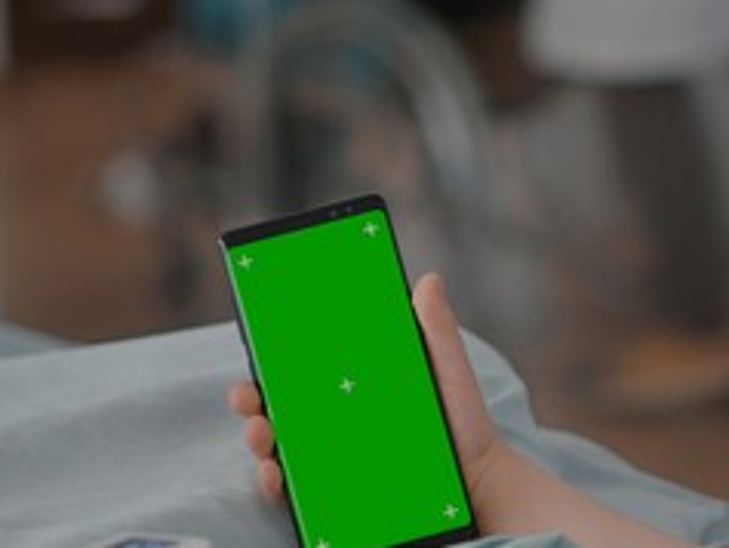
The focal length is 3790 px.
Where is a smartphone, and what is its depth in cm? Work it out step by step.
Pixel: (346, 383)
Edge pixels: (296, 213), (398, 546)
Size in pixels = √((398 - 296)² + (546 - 213)²) = 348 px
True size ≈ 15.8 cm
Depth = focal length × true size / size in pixels = 3790 × 15.8 / 348 = 172.1 cm
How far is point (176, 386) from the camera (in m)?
1.848
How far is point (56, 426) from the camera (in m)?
1.793
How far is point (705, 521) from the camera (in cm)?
183.7
